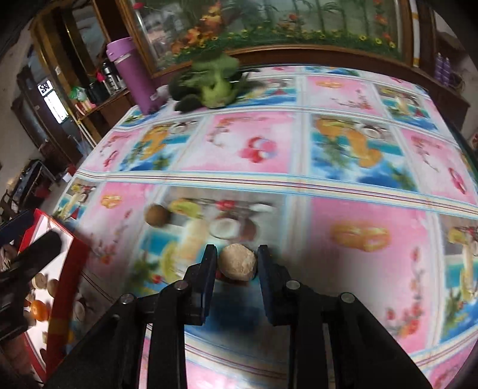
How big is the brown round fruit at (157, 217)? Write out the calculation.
Physical size ≈ 2.1 cm
Edges: (153, 227), (163, 206)
Size in pixels = sqrt((163 - 153)^2 + (227 - 206)^2) = 23 px
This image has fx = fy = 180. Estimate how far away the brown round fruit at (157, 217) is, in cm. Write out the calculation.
Depth = focal length * physical size / size in pixels = 180 * 2.1 / 23 = 16.4 cm
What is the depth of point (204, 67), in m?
0.228
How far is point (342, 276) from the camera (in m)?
0.104
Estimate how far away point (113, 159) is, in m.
0.284
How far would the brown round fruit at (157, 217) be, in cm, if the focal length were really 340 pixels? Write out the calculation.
Depth = focal length * physical size / size in pixels = 340 * 2.1 / 23 = 31.0 cm
